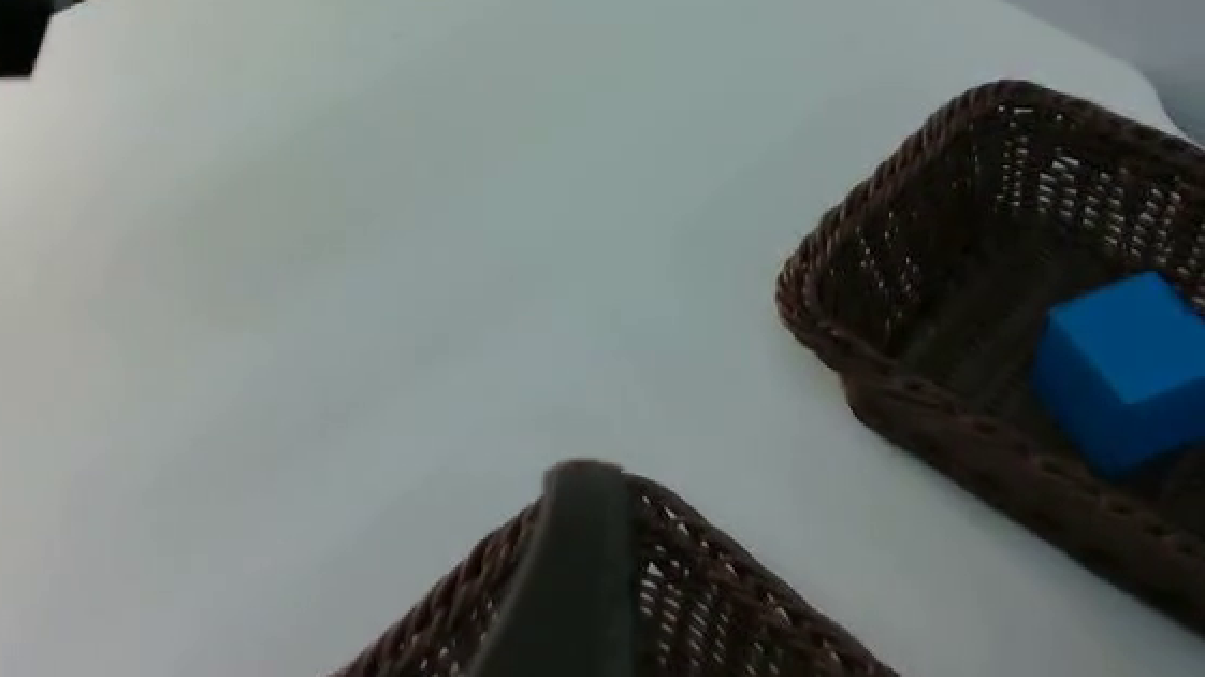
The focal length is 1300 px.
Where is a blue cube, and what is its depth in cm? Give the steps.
Position in the image: (1124, 370)
Edge pixels: (1090, 292), (1163, 455)
Apparent size = √((1163 - 1090)² + (455 - 292)²) = 179 px
Actual size ≈ 6.9 cm
Distance = focal length × actual size / apparent size = 1300 × 6.9 / 179 = 50.1 cm
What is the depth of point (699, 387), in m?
0.591
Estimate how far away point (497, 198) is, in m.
0.687
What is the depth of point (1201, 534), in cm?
50.5
